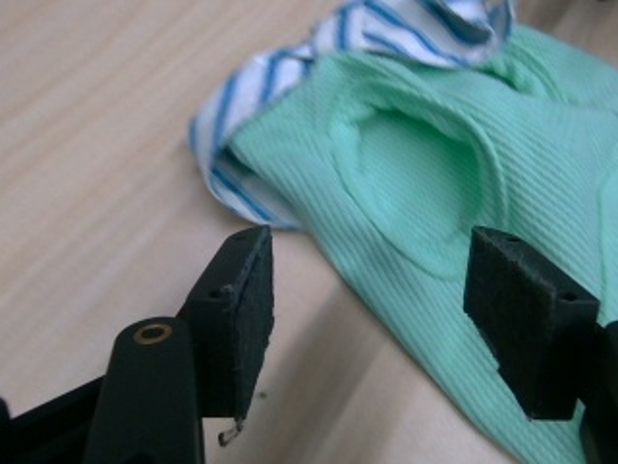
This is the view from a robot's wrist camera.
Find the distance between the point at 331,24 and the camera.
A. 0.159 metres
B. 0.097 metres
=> A
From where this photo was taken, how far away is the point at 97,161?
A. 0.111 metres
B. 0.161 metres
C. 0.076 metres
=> B
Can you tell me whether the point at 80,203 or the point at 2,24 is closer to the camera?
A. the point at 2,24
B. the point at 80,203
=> B
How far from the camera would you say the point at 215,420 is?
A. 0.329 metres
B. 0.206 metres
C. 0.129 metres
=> C
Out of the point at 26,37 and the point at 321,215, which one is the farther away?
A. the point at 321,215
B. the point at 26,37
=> B
